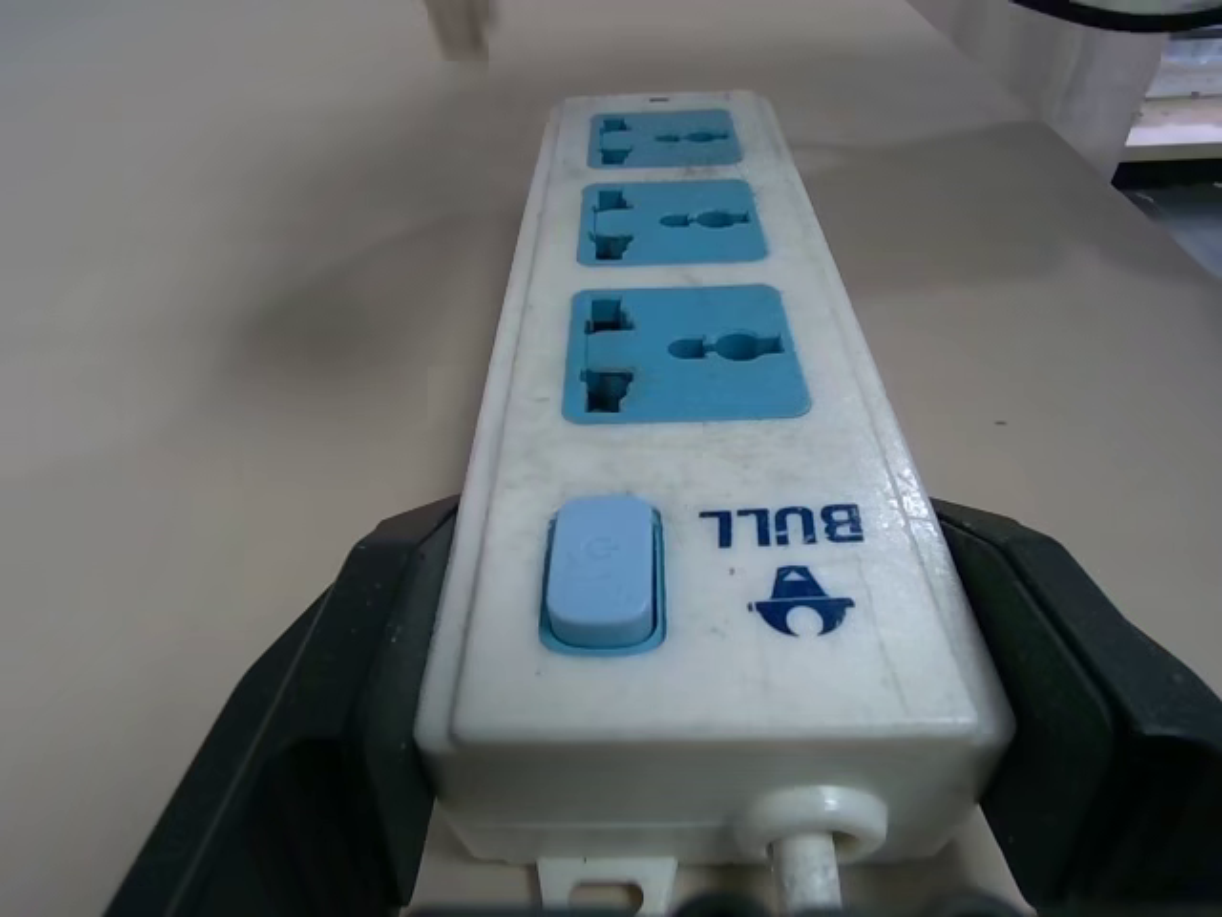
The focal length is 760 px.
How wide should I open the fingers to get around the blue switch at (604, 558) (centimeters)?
1.1 cm
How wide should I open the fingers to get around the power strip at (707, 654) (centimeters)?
5.9 cm
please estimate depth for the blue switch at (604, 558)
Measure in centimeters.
7.7 cm
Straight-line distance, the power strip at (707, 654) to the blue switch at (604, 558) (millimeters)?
14 mm
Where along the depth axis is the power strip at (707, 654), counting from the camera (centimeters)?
7.2 cm
